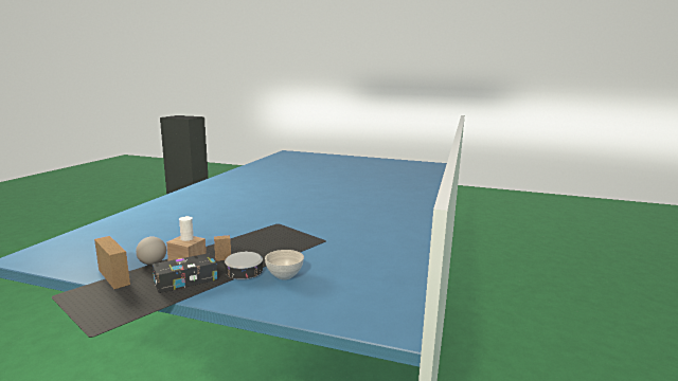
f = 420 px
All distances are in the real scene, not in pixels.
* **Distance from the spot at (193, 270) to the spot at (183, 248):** 8.8 centimetres
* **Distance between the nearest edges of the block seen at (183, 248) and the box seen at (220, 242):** 2.1 centimetres
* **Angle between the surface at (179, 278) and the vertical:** 0 degrees
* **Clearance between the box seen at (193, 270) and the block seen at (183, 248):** 1.6 centimetres
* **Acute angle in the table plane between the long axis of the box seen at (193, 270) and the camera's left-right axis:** 31 degrees
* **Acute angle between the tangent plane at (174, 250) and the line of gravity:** 1 degree
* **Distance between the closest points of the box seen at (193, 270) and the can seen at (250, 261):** 2.2 centimetres
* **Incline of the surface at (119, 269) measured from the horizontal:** 90 degrees
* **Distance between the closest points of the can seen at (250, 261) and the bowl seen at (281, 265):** 1.2 centimetres
